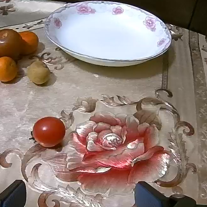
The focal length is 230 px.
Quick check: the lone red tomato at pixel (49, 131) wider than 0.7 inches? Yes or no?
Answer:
Yes.
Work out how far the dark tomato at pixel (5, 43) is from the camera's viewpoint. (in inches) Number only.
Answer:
10.2
